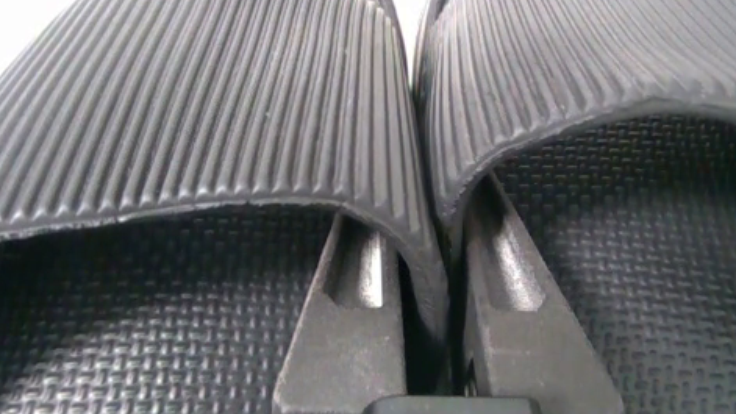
What's the camera depth reading for the surface at (621, 205)? In millimetres, please.
Roughly 115 mm
If I drew a straight line from the surface at (621, 205) to the surface at (628, 207), how long would it be? In millimetres, please.
Roughly 3 mm
Estimate how far from the lens the surface at (628, 207) is. In millimetres, please.
Roughly 117 mm
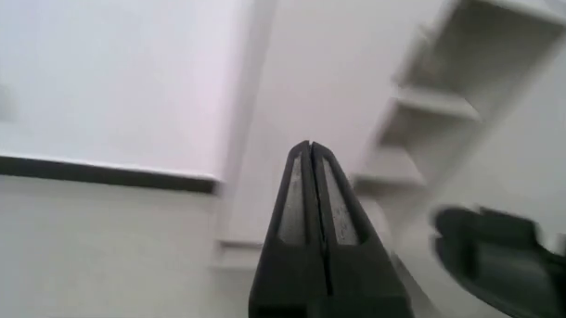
What's the camera depth reading for the surface at (41, 50)? In millimetres, please.
Roughly 525 mm
If I drew a straight line from the surface at (122, 176) to the surface at (460, 299), how long would it be? In millimetres, please.
Roughly 776 mm
Estimate how far from the lens the surface at (122, 176) is. In millimetres, please.
Roughly 705 mm
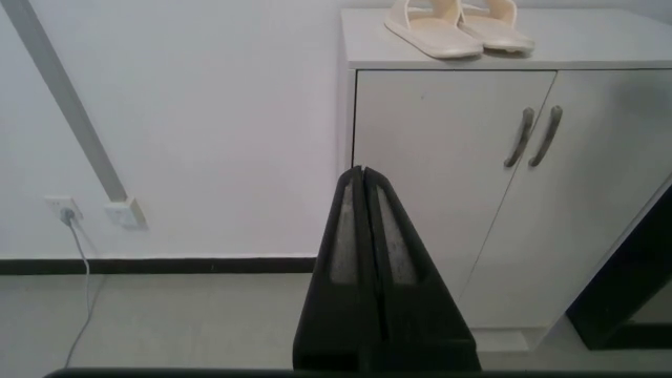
What's the camera depth reading for the door at (452, 189)? In millimetres, please.
Roughly 432 mm
If I drew a straight line from the surface at (437, 198) to the door at (452, 189), how long would it be? In millimetres, please.
Roughly 22 mm
Estimate how far from the lens the surface at (478, 307) is. In millimetres, please.
Roughly 619 mm
